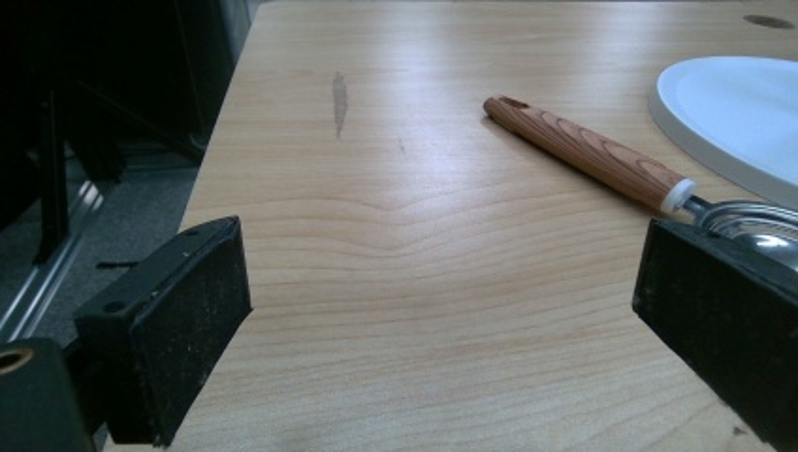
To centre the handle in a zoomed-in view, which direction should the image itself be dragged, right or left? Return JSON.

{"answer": "left"}

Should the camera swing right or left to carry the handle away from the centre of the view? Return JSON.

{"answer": "left"}

